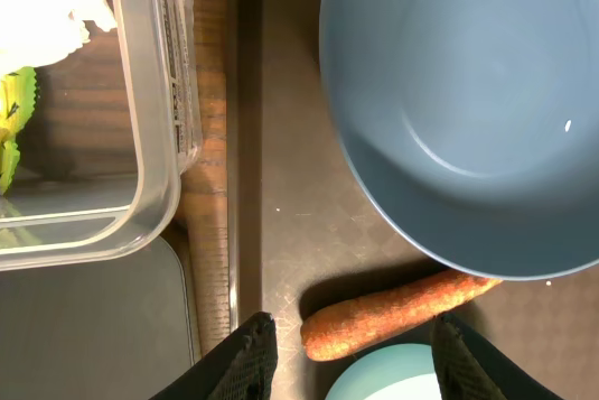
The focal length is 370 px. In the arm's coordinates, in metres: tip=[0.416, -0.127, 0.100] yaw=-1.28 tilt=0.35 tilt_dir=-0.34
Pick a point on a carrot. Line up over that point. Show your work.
Carrot: at (362, 321)
Where the gripper would land: (308, 230)
Gap right in the image ~ 0.024 m
Gap up in the image ~ -0.042 m
Image right, in the arm's axes = (cos(yaw), sin(yaw)) = (cos(-1.28), sin(-1.28)) = (0.287, -0.958)
Image up, in the arm's axes = (-sin(yaw), cos(yaw)) = (0.958, 0.287)
Move = gap right * image right + gap up * image up = 0.024 * (0.287, -0.958) + (-0.042) * (0.958, 0.287) = (-0.033, -0.035) m
Target = tip + move = (0.416, -0.127) + (-0.033, -0.035) = (0.383, -0.162) m
Length of the move = sqrt((-0.033)**2 + (-0.035)**2) = 0.048 m
Lined up to begin with (within 0.02 m)? 0.048 >= 0.02, so no
